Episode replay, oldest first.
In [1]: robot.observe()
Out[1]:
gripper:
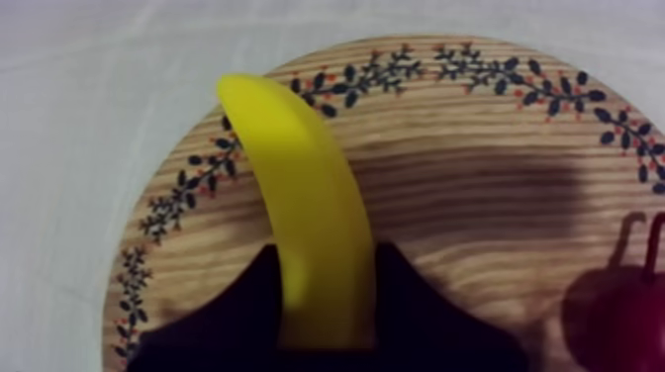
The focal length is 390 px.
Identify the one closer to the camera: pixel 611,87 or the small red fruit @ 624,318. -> small red fruit @ 624,318
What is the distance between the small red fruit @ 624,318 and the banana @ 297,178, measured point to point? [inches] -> 5
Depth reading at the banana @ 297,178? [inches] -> 5
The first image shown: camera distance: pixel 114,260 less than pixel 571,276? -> no
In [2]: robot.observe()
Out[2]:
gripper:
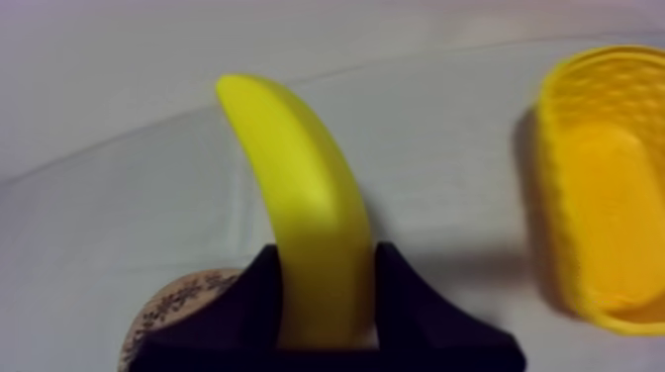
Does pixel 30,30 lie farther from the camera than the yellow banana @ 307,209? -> yes
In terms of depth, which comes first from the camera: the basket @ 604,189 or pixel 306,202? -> pixel 306,202
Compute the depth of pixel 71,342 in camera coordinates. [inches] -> 16
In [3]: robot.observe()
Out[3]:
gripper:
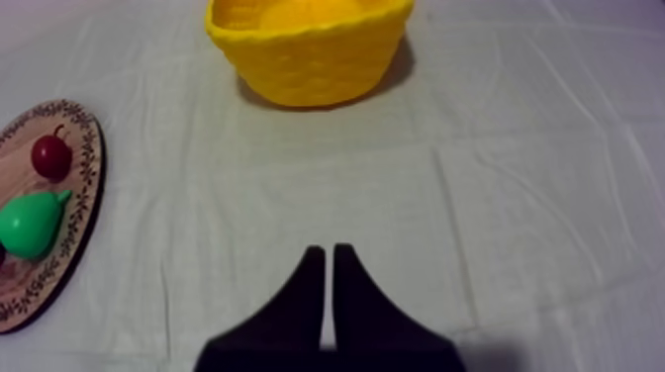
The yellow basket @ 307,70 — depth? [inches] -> 12
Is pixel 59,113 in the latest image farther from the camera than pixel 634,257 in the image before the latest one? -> yes
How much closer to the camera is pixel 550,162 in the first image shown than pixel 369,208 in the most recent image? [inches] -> 7
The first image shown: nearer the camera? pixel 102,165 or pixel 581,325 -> pixel 581,325
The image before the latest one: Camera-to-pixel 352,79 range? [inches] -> 17
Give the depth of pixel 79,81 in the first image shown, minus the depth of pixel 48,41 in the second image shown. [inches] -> -5
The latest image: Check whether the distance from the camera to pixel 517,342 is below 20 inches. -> yes
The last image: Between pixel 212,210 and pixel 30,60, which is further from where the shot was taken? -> pixel 30,60
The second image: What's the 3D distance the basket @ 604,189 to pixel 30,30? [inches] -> 26
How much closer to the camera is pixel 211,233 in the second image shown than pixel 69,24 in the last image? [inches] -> 4
